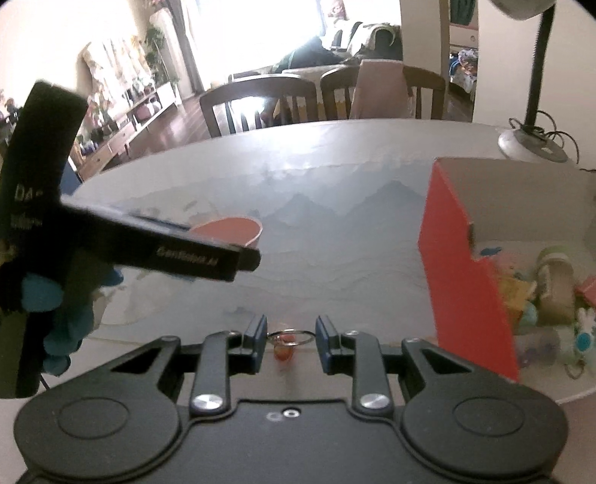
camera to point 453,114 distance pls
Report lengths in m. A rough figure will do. Roughly 2.32 metres.
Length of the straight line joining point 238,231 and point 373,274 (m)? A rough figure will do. Around 0.14 metres, point to point.
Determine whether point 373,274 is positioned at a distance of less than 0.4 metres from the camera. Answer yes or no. Yes.
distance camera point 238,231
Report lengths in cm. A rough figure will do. It's 24 centimetres away.
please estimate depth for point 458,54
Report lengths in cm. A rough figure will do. 253 centimetres.
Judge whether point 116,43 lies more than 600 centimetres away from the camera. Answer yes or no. No.
